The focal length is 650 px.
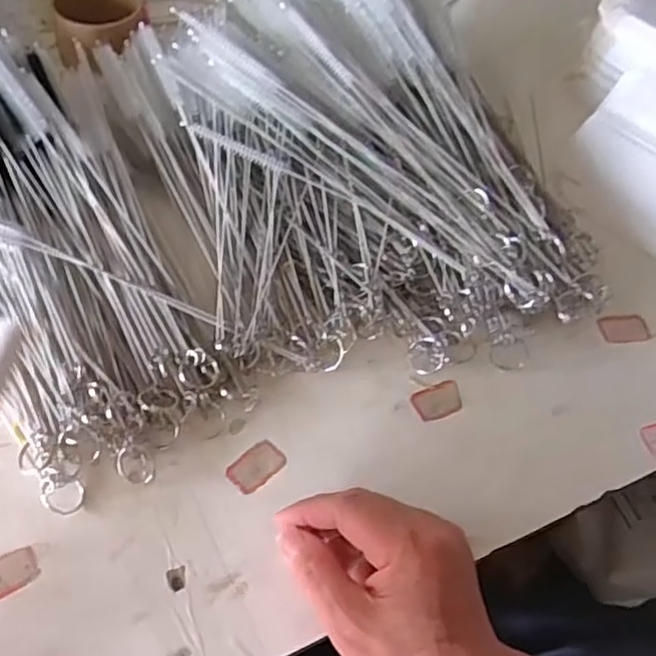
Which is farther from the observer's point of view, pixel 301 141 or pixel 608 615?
pixel 608 615

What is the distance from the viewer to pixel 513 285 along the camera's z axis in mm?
469

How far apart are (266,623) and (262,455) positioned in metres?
0.102

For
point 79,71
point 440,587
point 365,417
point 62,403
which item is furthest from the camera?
point 79,71

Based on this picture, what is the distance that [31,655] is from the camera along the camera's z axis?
311 millimetres

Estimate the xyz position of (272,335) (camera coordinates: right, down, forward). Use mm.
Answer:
(-38, 6, 438)

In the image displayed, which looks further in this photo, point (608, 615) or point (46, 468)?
point (608, 615)

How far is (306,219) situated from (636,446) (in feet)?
0.880

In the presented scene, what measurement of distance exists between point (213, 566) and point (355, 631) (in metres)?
0.095

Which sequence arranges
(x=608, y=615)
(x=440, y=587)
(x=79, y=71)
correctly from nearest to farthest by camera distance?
(x=440, y=587), (x=79, y=71), (x=608, y=615)

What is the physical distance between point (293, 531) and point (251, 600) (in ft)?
0.159

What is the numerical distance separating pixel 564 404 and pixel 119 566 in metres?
0.305

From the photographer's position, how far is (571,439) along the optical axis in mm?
441

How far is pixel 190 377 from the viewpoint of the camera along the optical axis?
41.1cm

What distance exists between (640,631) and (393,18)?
3.727 ft

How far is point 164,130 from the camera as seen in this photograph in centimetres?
50.0

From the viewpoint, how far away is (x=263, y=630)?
34.0 centimetres

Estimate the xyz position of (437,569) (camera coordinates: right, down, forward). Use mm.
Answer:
(51, 115, 305)

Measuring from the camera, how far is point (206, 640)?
0.332 metres

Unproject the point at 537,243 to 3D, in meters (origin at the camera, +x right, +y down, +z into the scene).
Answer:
(0.143, -0.056, 0.485)

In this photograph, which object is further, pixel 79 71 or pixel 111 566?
pixel 79 71

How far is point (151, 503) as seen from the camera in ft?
1.217

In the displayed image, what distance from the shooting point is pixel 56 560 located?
344 millimetres
